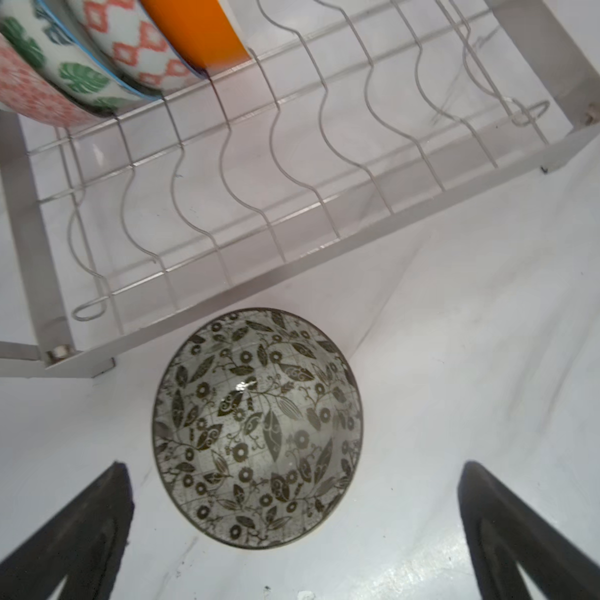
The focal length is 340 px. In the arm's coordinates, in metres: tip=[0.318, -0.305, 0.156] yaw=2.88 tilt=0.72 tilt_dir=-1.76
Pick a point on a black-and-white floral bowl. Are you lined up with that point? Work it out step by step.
Black-and-white floral bowl: pixel (257, 426)
Spot straight below the gripper: (306, 427)
Gap right in the picture ≈ -0.034 m
Gap up in the picture ≈ 0.000 m
Picture right, in the arm's axes = (cos(yaw), sin(yaw)) = (cos(2.88), sin(2.88)) = (-0.966, 0.259)
Picture up, in the arm's axes = (-sin(yaw), cos(yaw)) = (-0.259, -0.966)
Move = gap right * picture right + gap up * picture up = -0.034 * (-0.966, 0.259) + 0.000 * (-0.259, -0.966) = (0.033, -0.009) m
Target = tip + move = (0.318, -0.305) + (0.033, -0.009) = (0.351, -0.314) m
Distance to move = sqrt(0.033^2 + (-0.009)^2) = 0.034 m
Lined up (within 0.02 m)? 0.034 >= 0.02, so no
